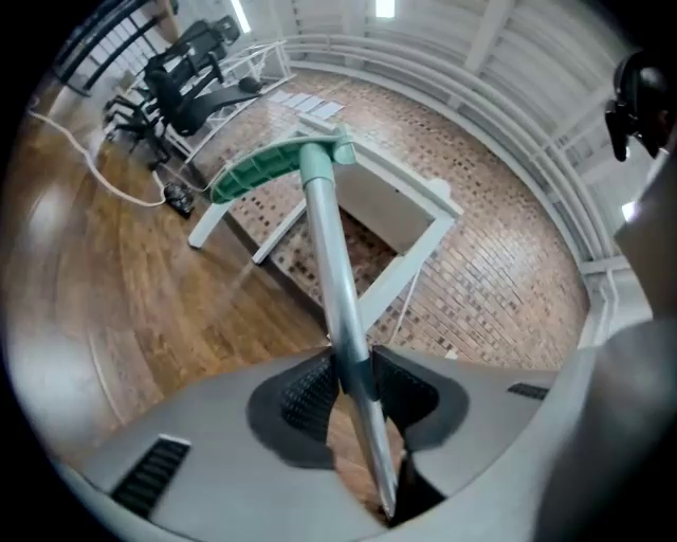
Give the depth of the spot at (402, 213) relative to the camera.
About 57.6 centimetres
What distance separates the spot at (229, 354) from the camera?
About 30.9 centimetres
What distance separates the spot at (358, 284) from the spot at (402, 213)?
About 54.2 centimetres
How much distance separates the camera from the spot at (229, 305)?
About 45.4 centimetres
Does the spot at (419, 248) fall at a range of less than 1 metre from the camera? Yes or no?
Yes
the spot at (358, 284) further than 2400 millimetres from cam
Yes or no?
No
